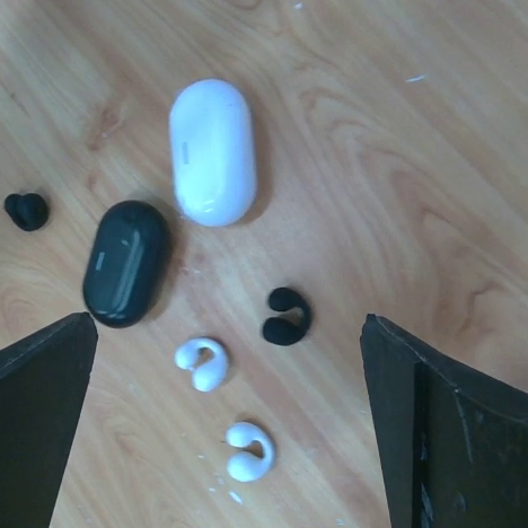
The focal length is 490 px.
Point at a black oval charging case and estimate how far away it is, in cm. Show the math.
Location: (131, 243)
Edges: (110, 326), (144, 202)
Size in pixels = √((144 − 110)² + (326 − 202)²) = 129 px
Real size ≈ 6.5 cm
Distance = focal length × real size ÷ size in pixels = 490 × 6.5 ÷ 129 = 24.7 cm
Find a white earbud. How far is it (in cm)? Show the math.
Location: (247, 467)
Edges: (249, 423), (251, 480)
Size in pixels = √((251 − 249)² + (480 − 423)²) = 57 px
Real size ≈ 2.7 cm
Distance = focal length × real size ÷ size in pixels = 490 × 2.7 ÷ 57 = 23.2 cm
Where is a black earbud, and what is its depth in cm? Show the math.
Location: (283, 333)
Edges: (282, 346), (294, 290)
Size in pixels = √((294 − 282)² + (346 − 290)²) = 57 px
Real size ≈ 2.6 cm
Distance = focal length × real size ÷ size in pixels = 490 × 2.6 ÷ 57 = 22.4 cm
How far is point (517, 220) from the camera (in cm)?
19.7
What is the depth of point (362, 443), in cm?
22.6
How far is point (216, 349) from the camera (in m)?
0.244
